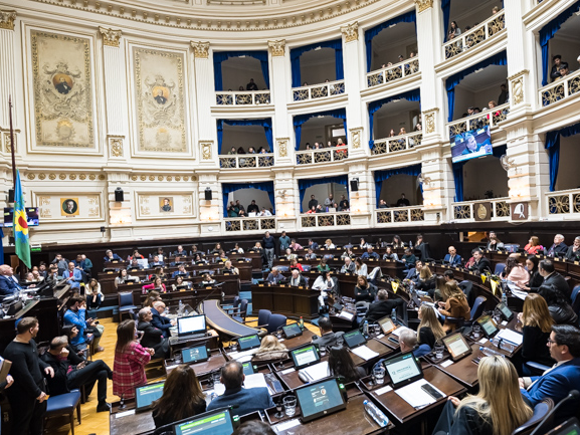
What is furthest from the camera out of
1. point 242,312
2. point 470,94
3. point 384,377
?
point 470,94

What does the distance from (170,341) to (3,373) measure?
103 inches

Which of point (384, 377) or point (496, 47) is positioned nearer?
point (384, 377)

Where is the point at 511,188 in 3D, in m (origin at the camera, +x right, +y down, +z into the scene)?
(6.66, -0.87, 11.09)

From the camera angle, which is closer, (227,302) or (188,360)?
(188,360)

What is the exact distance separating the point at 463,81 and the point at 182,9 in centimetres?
1317

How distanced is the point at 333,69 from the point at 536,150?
44.0 ft

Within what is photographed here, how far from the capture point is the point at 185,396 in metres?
3.31

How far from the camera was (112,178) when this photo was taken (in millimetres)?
17845

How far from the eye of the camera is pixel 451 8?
15875mm

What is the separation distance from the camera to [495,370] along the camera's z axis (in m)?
2.30

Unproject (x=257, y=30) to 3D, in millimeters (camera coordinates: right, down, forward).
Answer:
(-1410, -8941, 19596)

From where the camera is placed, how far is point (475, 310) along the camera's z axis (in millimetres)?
6219

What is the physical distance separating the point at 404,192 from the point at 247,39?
1063 cm

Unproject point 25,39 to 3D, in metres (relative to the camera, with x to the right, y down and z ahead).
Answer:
(-10.13, -6.87, 16.96)

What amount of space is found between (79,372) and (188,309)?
3021 mm

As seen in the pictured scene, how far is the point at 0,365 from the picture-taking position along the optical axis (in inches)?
160

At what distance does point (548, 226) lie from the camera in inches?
375

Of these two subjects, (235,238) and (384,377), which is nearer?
(384,377)

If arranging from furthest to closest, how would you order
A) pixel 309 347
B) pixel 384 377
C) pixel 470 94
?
pixel 470 94 → pixel 309 347 → pixel 384 377

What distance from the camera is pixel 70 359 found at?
5781mm

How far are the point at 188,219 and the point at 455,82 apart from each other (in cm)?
1291

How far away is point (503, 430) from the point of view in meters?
2.22
